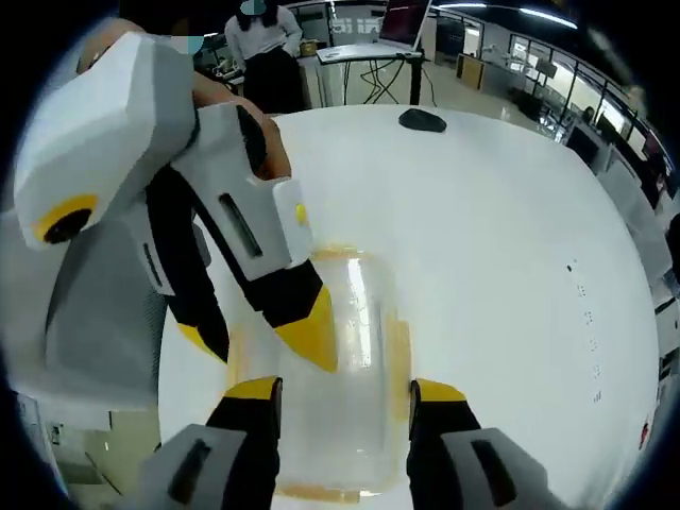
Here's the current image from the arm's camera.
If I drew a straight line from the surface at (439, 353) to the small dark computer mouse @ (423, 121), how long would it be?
about 43.4 cm
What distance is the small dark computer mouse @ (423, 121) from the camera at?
about 36.4 cm
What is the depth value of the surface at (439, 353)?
about 19.0 cm
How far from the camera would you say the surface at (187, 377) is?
about 19.4 cm
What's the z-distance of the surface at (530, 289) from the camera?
about 20.5 cm
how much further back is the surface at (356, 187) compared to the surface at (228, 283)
about 5.1 cm
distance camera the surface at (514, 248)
about 23.3 cm
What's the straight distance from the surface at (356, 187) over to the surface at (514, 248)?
about 23.7 cm
